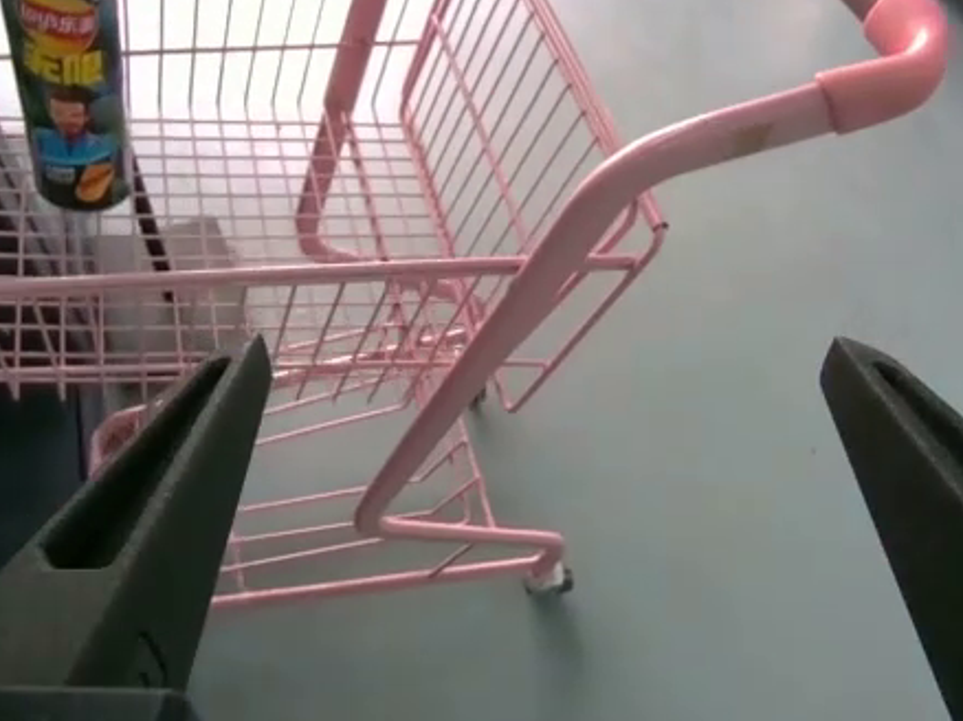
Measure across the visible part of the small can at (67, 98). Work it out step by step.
Real span ≈ 6.0 cm
Edges: (24, 103), (120, 94)
Span in pixels = √((120 − 24)² + (103 − 94)²) = 96 px
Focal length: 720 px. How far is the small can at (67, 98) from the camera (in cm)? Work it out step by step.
Depth = focal length × real span / span in pixels = 720 × 6.0 / 96 = 45.0 cm
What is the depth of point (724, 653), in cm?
111.6
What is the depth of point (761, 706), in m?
1.08
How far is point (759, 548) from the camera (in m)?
1.23
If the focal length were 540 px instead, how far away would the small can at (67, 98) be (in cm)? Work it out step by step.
Depth = focal length × real span / span in pixels = 540 × 6.0 / 96 = 33.8 cm
